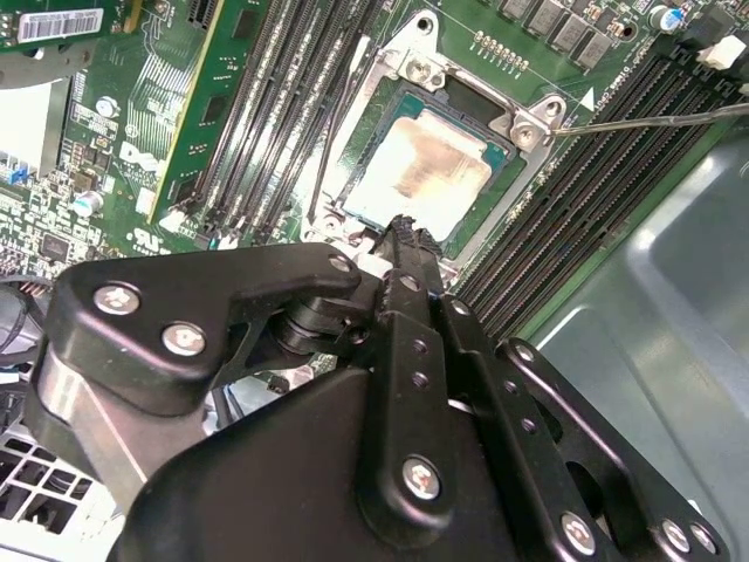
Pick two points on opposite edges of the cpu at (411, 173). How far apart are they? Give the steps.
Actual size ≈ 4.3 cm
Endpoints: (375, 151), (467, 209)
Size in pixels = √((467 − 375)² + (209 − 151)²) = 109 px
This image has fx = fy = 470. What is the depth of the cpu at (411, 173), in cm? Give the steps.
Distance from the camera = focal length × actual size / size in pixels = 470 × 4.3 / 109 = 18.5 cm
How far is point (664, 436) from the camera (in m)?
0.147
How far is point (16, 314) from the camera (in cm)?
24.3
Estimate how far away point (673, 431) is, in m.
0.145
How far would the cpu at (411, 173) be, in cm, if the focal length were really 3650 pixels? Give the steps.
Distance from the camera = focal length × actual size / size in pixels = 3650 × 4.3 / 109 = 144.0 cm
